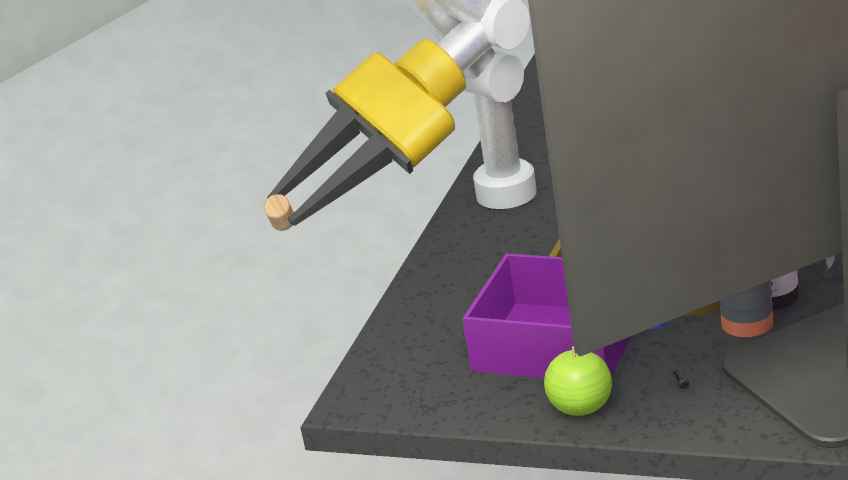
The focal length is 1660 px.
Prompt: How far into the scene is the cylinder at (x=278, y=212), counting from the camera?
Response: ~1.64 metres

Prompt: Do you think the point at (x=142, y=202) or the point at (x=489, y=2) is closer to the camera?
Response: the point at (x=489, y=2)

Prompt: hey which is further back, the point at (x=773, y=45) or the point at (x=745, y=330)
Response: the point at (x=745, y=330)

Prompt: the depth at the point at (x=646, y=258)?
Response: ~1.32 metres

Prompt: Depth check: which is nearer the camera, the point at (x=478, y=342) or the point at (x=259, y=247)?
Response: the point at (x=478, y=342)

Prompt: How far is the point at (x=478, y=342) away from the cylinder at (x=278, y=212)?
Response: ~0.25 metres

